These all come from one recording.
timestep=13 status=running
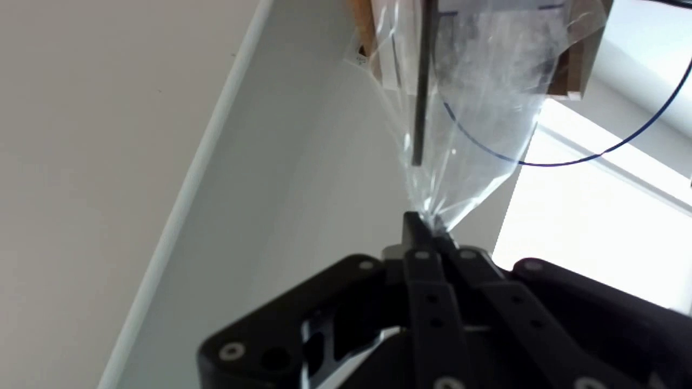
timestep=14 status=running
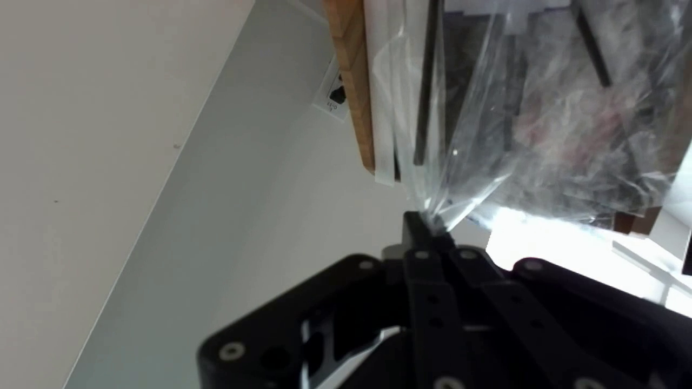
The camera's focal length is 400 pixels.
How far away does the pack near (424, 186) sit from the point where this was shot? 16.2cm
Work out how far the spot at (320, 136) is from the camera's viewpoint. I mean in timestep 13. 81.5cm
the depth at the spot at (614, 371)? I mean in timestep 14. 7.3cm
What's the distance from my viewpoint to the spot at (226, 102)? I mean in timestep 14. 69.4cm
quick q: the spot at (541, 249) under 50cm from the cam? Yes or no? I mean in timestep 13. no
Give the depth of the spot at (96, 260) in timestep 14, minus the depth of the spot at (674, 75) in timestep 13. -66.3cm
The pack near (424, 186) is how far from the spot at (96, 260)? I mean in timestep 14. 16.0cm
